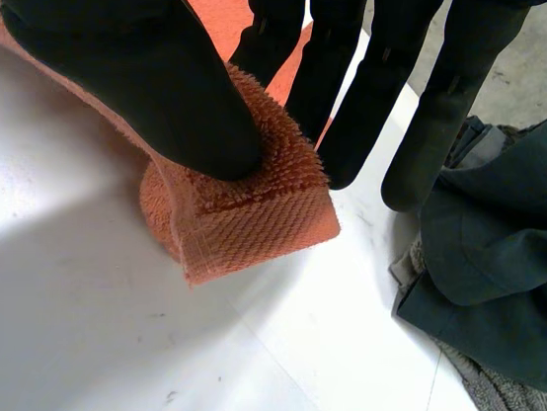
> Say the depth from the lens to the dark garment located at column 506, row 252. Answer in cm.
21.9 cm.
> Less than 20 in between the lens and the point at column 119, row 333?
Yep.
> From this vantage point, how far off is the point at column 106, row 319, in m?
0.164 m.
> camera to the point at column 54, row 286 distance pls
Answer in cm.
15.8 cm.
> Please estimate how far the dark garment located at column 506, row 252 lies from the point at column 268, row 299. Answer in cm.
13.9 cm.
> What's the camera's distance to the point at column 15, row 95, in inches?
7.4 in.
